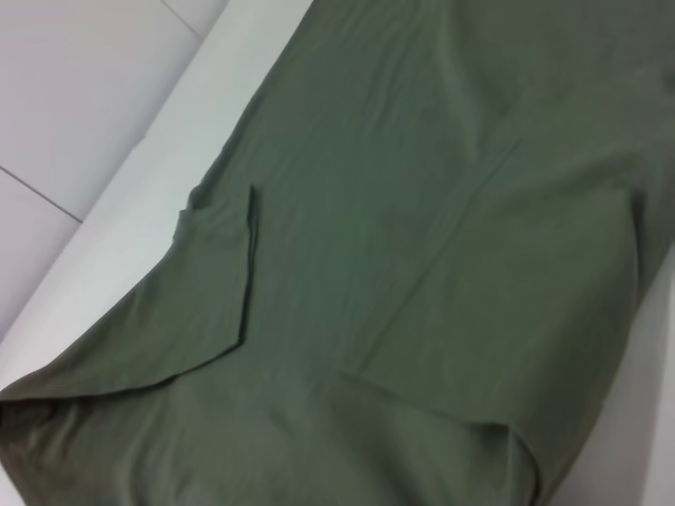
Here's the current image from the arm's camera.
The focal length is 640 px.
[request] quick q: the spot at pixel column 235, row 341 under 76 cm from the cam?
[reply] yep
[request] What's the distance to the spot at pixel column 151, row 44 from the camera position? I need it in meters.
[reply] Estimated at 1.070 m.
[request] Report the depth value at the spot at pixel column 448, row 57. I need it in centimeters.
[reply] Depth: 44.9 cm.
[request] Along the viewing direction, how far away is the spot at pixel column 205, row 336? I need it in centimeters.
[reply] About 46.8 cm.
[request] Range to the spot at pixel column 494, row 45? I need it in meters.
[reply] Estimated at 0.420 m.
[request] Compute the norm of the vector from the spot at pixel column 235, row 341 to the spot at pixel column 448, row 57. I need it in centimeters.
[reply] Roughly 24.6 cm.
